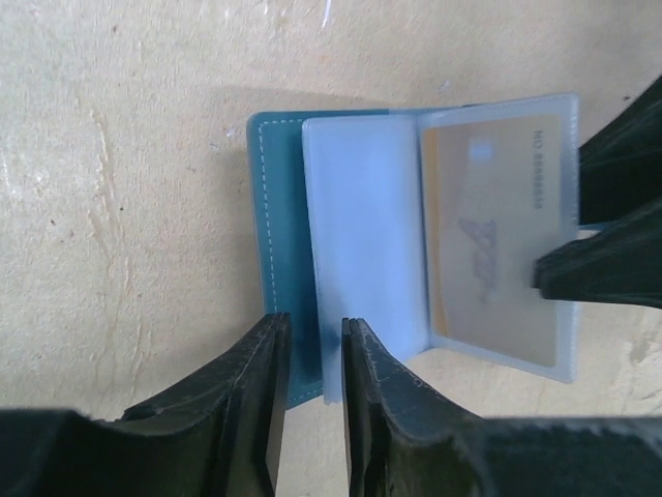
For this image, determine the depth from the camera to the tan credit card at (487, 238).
about 6.3 in

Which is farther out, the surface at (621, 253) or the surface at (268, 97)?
the surface at (268, 97)

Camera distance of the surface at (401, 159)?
about 6.5 in

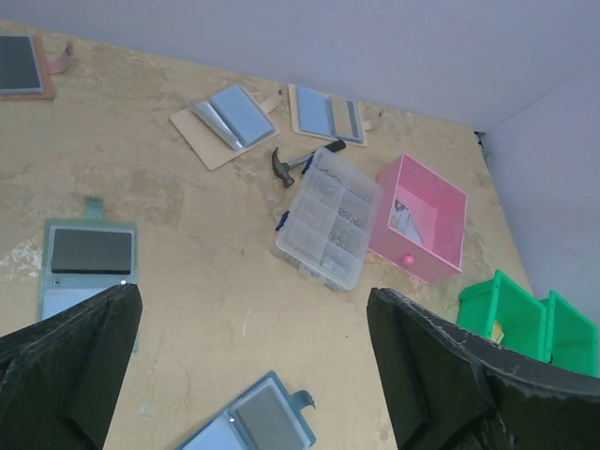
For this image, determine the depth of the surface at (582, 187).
about 33.1 in

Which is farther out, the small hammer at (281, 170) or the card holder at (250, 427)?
the small hammer

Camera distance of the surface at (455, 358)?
about 3.3 in

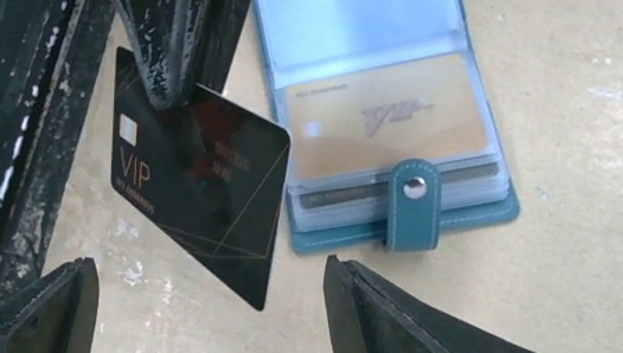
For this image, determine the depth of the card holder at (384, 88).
about 11.7 in

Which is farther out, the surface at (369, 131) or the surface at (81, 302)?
the surface at (369, 131)

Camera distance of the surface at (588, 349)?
about 10.8 in

